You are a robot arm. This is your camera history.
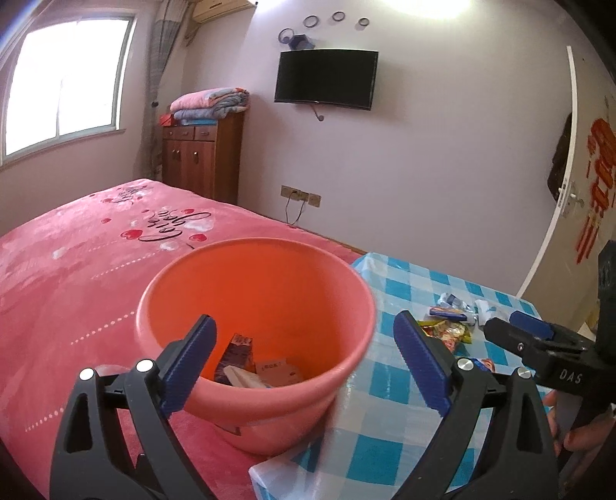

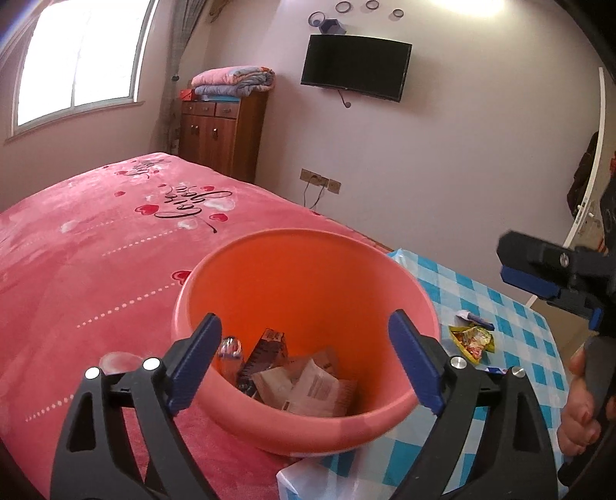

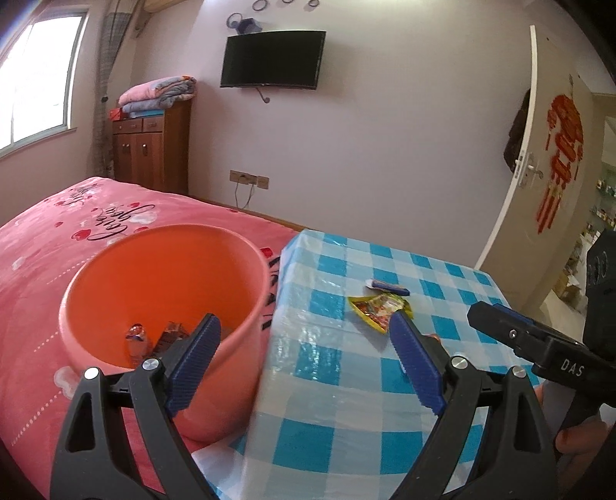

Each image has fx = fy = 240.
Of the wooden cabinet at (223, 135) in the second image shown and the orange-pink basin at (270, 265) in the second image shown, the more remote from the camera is the wooden cabinet.
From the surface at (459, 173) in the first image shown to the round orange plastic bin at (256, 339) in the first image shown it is 1466 mm.
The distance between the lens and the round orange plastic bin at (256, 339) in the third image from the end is 332 mm.
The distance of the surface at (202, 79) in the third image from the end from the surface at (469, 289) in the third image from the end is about 2715 mm.
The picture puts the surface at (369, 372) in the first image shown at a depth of 268 mm.
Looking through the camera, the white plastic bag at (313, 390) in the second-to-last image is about 202 mm away.
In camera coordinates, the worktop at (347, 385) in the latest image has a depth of 251 mm.
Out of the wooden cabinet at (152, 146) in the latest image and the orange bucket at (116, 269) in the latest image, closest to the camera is the orange bucket.
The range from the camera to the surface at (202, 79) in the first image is 1793 mm.
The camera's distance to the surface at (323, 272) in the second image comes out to 284 mm.
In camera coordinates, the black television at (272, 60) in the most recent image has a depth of 1149 mm.
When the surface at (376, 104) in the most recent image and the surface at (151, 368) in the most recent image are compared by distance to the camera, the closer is the surface at (151, 368) in the most recent image.
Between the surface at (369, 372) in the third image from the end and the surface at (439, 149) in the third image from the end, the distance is 1415 mm.
